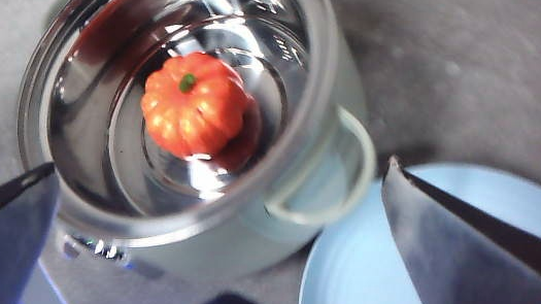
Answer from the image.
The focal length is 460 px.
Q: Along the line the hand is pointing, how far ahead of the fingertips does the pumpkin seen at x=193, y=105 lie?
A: That'd be 187 mm.
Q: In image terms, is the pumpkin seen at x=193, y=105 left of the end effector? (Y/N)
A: Y
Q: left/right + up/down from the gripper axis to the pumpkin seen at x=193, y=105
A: You'd move 20 mm left and 61 mm down.
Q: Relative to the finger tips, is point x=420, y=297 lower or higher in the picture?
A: In the picture, point x=420, y=297 appears lower than the finger tips.
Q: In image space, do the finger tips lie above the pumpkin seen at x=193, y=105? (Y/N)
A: N.
